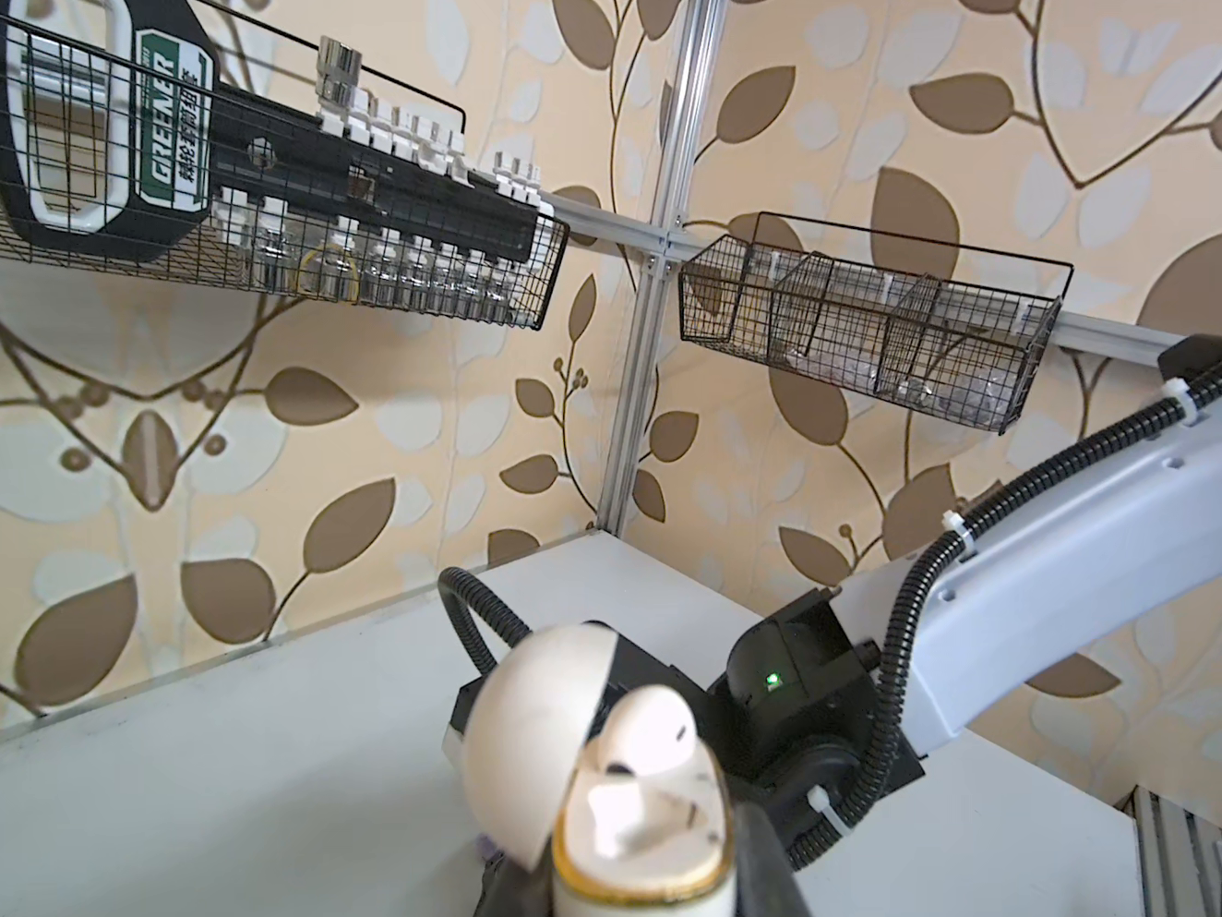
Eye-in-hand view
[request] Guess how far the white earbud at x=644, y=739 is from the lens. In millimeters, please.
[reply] about 83 mm
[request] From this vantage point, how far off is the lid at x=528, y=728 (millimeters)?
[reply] about 77 mm
